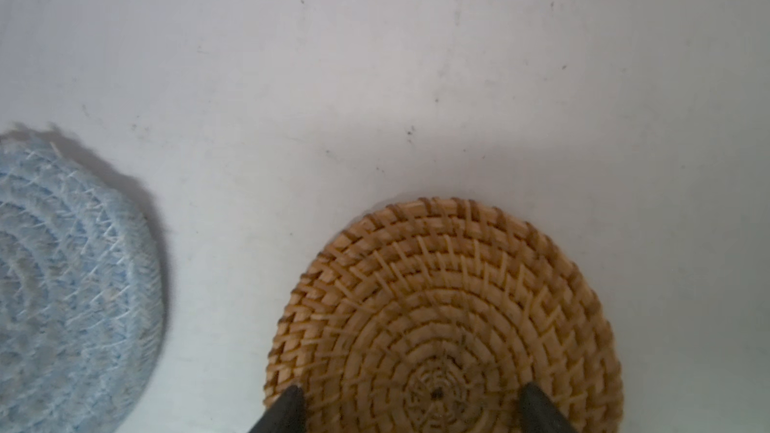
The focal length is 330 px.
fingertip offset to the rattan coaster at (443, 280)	Right by 0.009 m, up by 0.029 m and forward by 0.015 m
